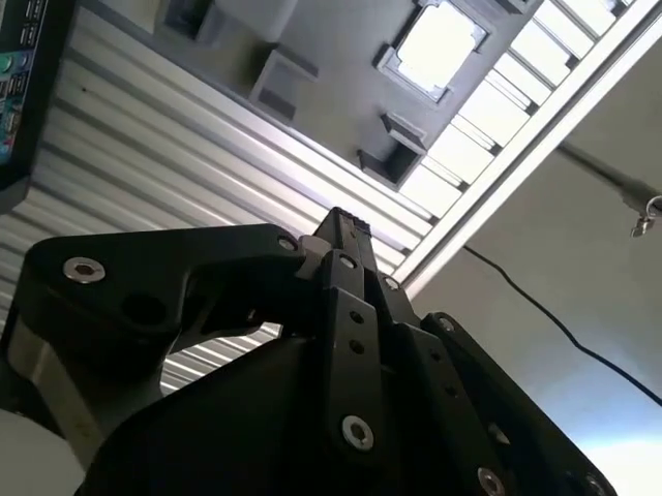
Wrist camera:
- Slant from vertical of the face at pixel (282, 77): 89 degrees
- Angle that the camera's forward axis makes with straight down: 32 degrees
